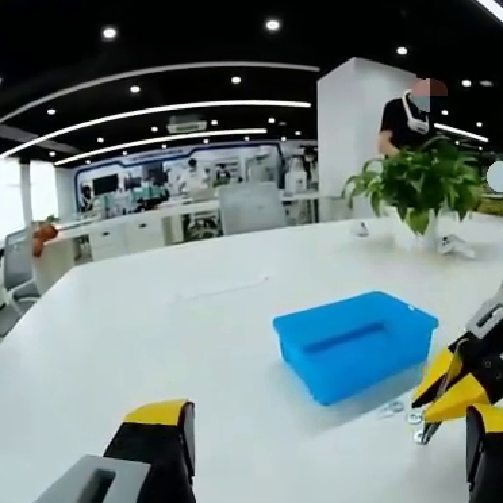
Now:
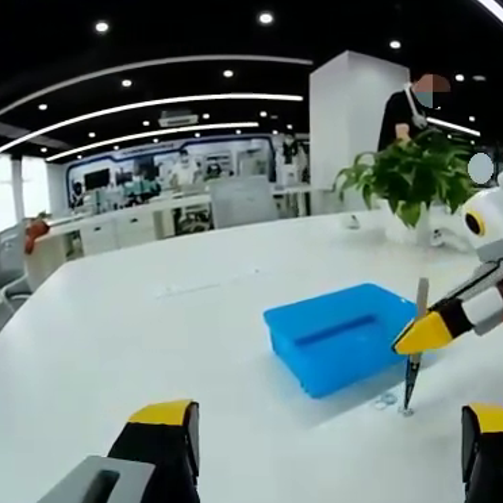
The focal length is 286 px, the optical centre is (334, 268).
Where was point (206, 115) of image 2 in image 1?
[214, 121]
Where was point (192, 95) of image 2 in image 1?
[200, 101]
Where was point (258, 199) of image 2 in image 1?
[267, 206]
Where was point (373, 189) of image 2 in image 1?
[382, 197]
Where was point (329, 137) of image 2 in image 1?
[337, 143]
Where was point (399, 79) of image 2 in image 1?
[407, 85]
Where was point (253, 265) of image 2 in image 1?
[262, 272]
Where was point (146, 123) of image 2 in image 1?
[155, 129]
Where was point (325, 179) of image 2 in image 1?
[333, 186]
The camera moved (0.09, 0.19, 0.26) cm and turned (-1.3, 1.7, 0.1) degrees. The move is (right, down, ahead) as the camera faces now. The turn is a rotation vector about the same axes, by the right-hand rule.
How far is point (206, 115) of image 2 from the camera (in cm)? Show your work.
In image 1: (214, 121)
Lens distortion: too large to triangulate
Depth by eye ≈ 427.1 cm
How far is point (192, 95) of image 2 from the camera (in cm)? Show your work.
In image 1: (200, 101)
Lens distortion: too large to triangulate
Depth by eye ≈ 366.7 cm
